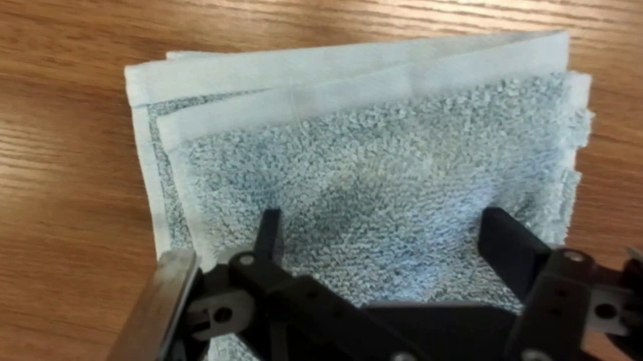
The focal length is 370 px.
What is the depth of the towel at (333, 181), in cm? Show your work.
Physical span: about 18.9 cm
Edge pixels: (147, 192), (575, 168)
Span in pixels = sqrt((575 - 147)^2 + (192 - 168)^2) = 429 px
Depth = focal length * physical span / span in pixels = 370 * 18.9 / 429 = 16.3 cm
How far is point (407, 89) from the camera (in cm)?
15.4
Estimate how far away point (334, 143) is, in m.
0.16
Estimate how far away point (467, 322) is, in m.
0.09
